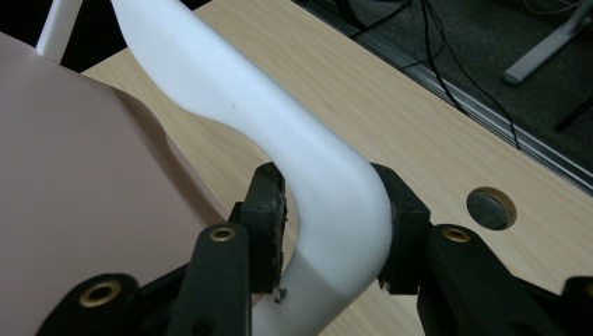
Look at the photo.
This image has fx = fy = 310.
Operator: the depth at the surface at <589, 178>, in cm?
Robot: 96.9 centimetres
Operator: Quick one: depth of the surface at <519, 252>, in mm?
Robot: 299 millimetres
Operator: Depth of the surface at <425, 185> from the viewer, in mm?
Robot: 341 millimetres
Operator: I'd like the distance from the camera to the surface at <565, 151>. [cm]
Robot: 102.3 centimetres
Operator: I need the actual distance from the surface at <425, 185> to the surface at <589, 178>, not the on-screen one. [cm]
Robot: 101.3 centimetres
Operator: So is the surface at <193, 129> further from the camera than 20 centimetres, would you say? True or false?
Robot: true
